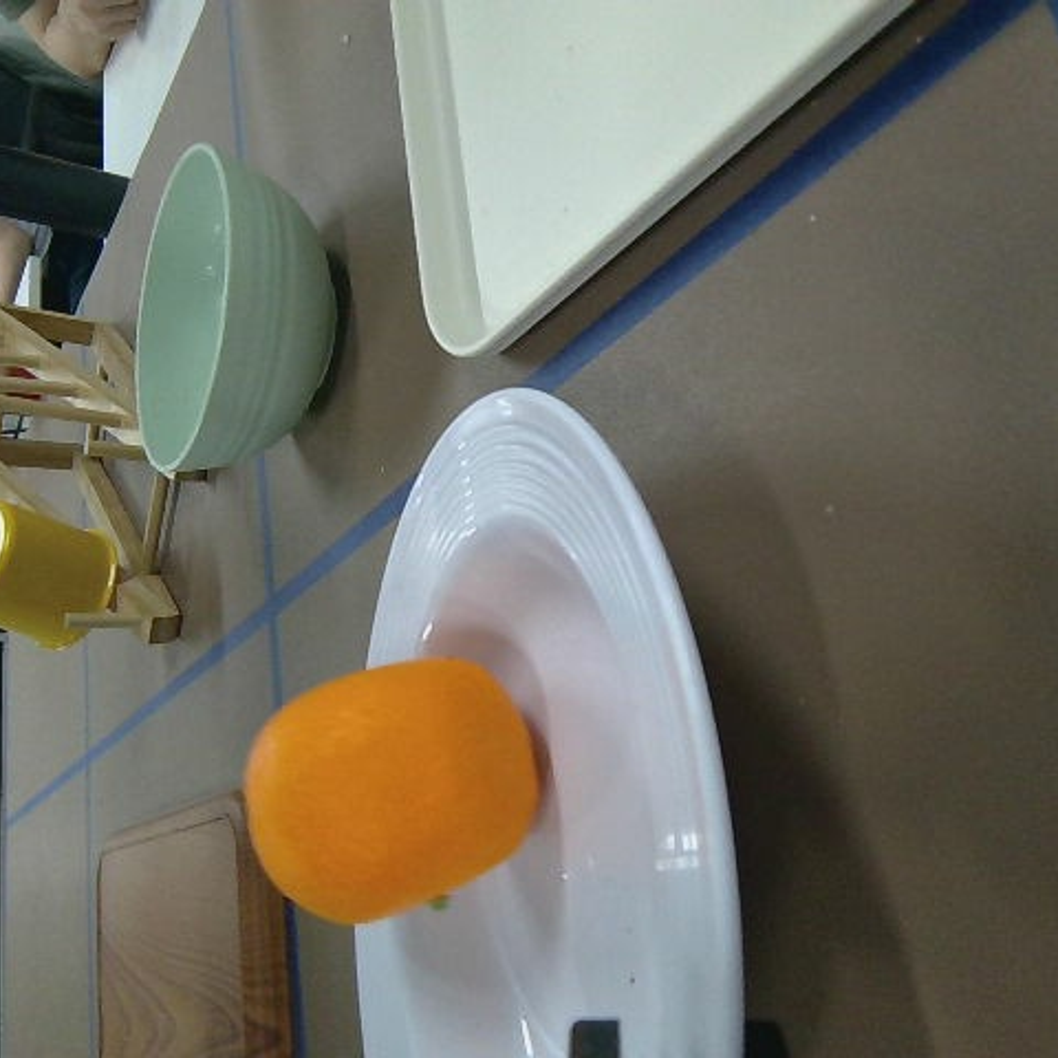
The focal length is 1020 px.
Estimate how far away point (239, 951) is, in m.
0.438
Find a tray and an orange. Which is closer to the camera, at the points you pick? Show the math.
Tray: pixel (565, 122), depth ~ 29.2 cm
Orange: pixel (393, 776), depth ~ 23.4 cm
Comparison: 23.4 < 29.2
Answer: orange
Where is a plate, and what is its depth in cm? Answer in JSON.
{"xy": [525, 567], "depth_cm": 24.1}
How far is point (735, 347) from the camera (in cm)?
23.6
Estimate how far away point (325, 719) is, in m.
0.241
